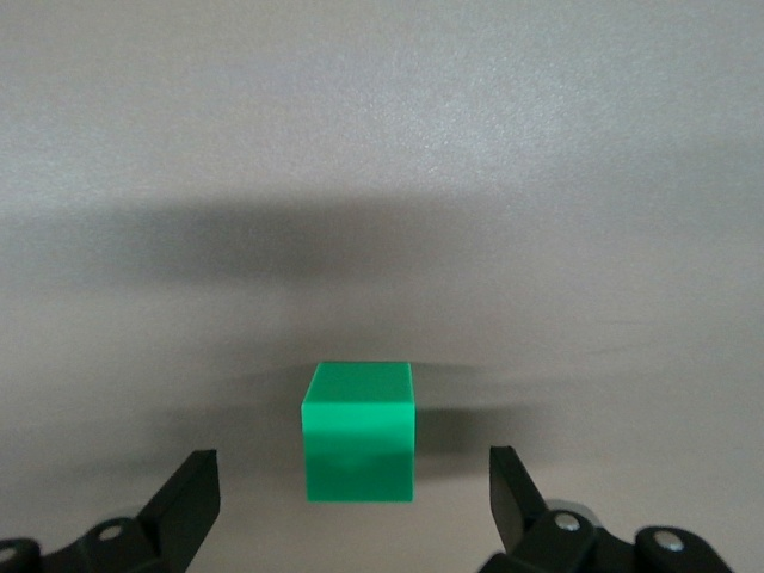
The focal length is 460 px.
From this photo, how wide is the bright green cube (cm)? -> 3.5
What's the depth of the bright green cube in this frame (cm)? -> 14.4
